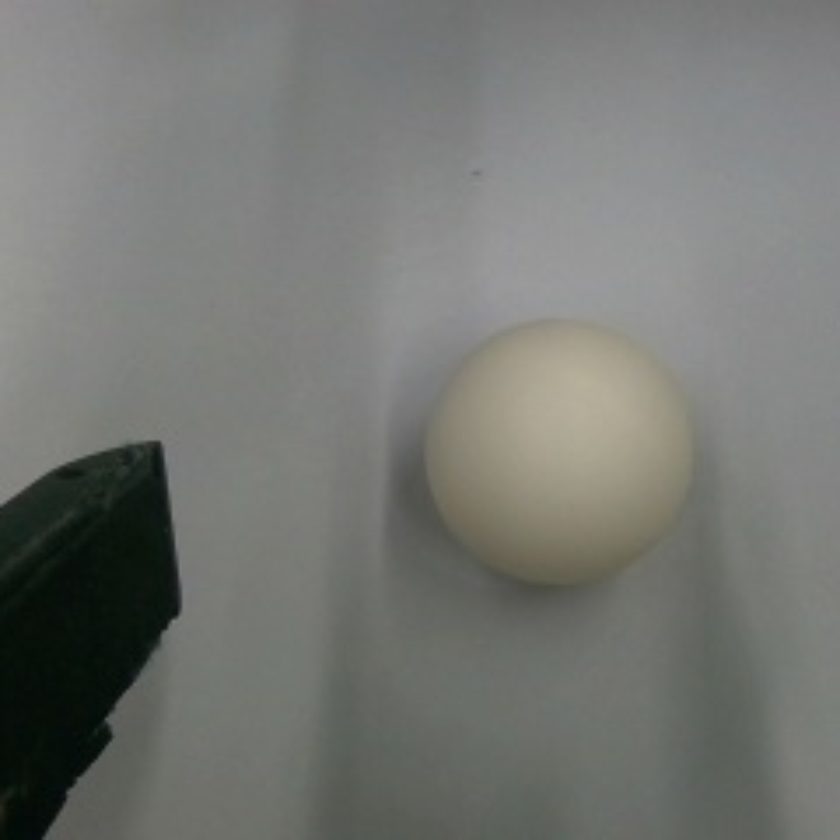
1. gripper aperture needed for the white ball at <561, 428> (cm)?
About 3.9 cm
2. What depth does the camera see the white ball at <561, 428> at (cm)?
About 10.5 cm
